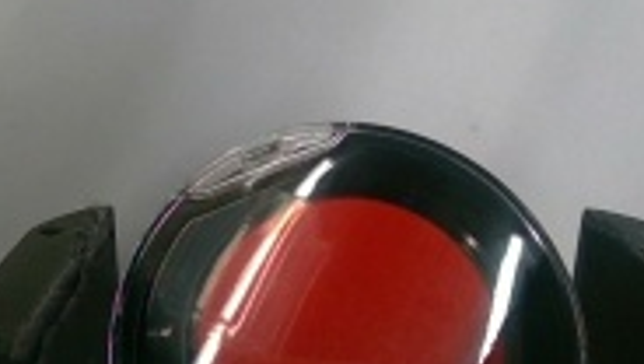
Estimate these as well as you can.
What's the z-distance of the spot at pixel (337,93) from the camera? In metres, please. I'd estimate 0.170 m.
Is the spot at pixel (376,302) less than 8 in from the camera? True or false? true
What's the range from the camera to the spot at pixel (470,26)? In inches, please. Approximately 7.0 in.
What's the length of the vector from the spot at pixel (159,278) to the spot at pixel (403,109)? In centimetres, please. Looks like 9.6 cm.
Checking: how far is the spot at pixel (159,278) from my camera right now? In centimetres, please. About 8.5 cm from the camera.
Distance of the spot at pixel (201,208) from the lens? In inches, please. Close to 3.5 in.
